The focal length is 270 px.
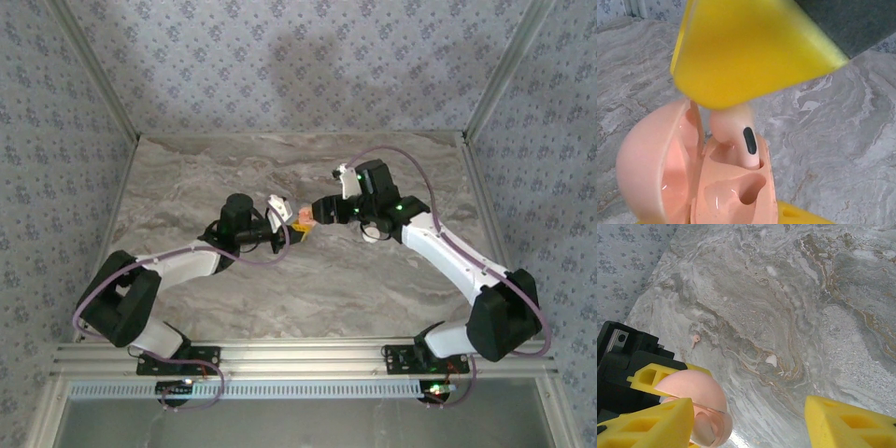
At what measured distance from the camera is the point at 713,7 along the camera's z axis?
5.1 centimetres

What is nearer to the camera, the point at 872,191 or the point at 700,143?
the point at 700,143

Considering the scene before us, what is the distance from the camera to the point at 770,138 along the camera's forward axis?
355 mm

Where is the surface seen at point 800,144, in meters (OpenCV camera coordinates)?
(0.070, 0.042, 0.350)

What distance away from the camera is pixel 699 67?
0.062 metres

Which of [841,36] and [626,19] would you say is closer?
[841,36]

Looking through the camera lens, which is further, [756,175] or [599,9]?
[599,9]

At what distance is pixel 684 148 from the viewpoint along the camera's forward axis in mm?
69

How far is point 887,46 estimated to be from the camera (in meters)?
0.626

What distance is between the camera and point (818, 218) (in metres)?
0.074

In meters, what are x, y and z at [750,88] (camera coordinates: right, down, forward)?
(0.001, -0.005, 0.063)

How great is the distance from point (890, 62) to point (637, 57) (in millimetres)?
495

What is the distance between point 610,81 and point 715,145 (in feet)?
1.413

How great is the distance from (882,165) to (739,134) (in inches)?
12.27

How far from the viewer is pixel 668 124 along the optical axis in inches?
2.54

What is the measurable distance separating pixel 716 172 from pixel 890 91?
18.05 inches

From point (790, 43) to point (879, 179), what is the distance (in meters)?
0.311

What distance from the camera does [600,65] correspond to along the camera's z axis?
48.1cm

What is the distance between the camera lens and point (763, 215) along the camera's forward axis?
0.060 meters

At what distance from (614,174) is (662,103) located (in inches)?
5.41

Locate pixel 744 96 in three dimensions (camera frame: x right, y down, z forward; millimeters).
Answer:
(-1, -4, 65)

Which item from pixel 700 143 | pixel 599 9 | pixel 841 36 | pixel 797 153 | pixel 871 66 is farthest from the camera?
pixel 599 9

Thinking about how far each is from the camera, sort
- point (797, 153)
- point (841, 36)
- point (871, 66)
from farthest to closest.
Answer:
1. point (871, 66)
2. point (797, 153)
3. point (841, 36)
